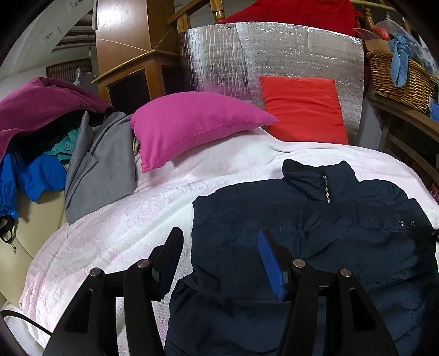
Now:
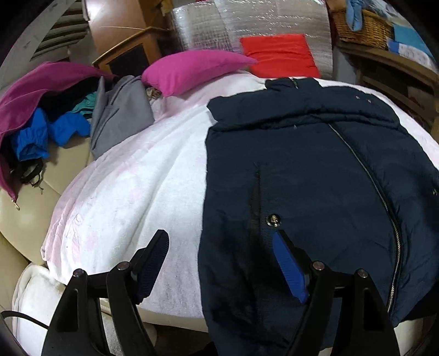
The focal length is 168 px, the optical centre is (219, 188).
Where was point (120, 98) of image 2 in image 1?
[103, 146]
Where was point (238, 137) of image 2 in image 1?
[214, 317]
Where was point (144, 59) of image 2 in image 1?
[145, 89]
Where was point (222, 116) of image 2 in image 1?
[200, 264]
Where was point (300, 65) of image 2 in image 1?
[326, 122]
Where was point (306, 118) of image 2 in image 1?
hidden
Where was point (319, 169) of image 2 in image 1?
out of view
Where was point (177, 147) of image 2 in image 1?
hidden
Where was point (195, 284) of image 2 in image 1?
out of view
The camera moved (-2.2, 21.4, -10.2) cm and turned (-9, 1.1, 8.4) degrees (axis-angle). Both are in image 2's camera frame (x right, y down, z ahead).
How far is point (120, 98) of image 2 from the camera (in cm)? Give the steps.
In image 1: (103, 146)
Lens distortion: too large to triangulate
Depth by eye ≈ 53.3 cm
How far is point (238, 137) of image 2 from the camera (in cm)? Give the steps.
In image 1: (214, 317)
Lens distortion: too large to triangulate
Depth by eye ≈ 27.9 cm
